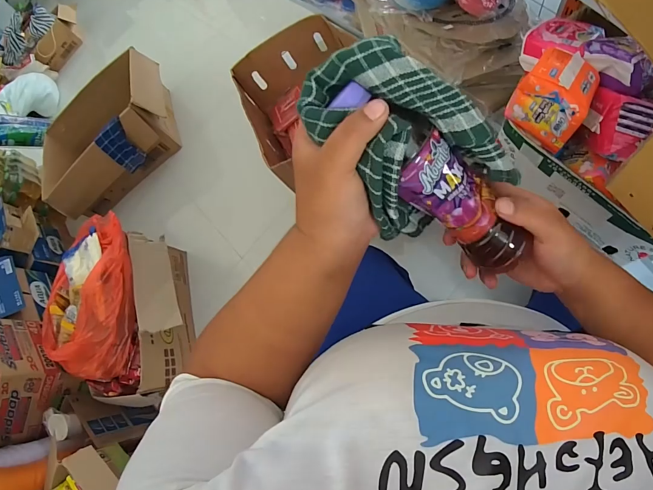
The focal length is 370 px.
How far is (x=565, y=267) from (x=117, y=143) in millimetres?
1444

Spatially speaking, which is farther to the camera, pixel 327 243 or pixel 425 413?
pixel 327 243

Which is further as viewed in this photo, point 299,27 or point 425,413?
point 299,27

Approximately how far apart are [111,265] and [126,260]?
0.052 metres

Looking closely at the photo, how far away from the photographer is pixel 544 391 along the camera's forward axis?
17.9 cm

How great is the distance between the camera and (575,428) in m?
0.153

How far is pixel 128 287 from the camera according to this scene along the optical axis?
0.942 meters

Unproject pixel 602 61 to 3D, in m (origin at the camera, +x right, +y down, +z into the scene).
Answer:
(0.326, -0.248, 0.333)

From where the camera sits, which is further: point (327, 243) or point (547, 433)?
point (327, 243)

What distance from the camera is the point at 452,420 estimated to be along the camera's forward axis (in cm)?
17.8

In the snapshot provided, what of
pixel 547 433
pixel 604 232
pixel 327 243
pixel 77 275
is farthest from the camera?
pixel 77 275

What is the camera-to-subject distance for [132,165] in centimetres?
129.5

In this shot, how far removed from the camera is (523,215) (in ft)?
0.824

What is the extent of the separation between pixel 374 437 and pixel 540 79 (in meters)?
0.398

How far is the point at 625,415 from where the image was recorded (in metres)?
0.144

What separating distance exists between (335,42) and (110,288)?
887mm

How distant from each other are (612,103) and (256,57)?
34.81 inches

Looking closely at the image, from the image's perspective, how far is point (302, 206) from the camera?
0.877 feet

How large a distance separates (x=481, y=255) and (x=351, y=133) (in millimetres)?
146

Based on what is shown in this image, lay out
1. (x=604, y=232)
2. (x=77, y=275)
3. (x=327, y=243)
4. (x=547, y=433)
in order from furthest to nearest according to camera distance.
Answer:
1. (x=77, y=275)
2. (x=604, y=232)
3. (x=327, y=243)
4. (x=547, y=433)

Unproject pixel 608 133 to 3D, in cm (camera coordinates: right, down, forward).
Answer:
(33.0, -14.8, 34.4)

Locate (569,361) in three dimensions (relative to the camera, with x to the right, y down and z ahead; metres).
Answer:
(0.150, 0.073, 0.190)

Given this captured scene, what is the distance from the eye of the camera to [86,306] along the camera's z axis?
84.5cm
